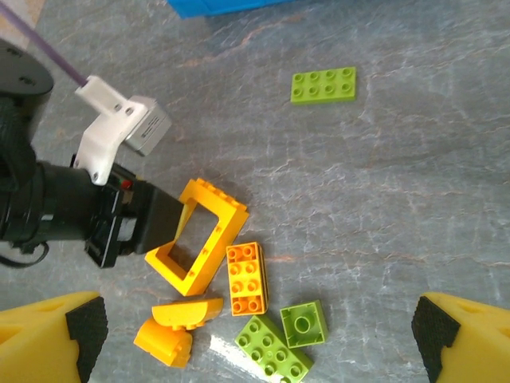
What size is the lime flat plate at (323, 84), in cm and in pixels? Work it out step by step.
Physical size: about 6.4 cm
Edges: (291, 88), (355, 83)
Size in pixels = sqrt((355 - 291)^2 + (88 - 83)^2) = 64 px
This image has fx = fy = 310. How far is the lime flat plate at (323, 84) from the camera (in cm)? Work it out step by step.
Depth = focal length * physical size / size in pixels = 310 * 6.4 / 64 = 31.0 cm
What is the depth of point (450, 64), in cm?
27.9
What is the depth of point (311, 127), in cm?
31.7
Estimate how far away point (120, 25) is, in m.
0.469
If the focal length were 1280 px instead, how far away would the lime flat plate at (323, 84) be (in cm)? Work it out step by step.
Depth = focal length * physical size / size in pixels = 1280 * 6.4 / 64 = 128.0 cm
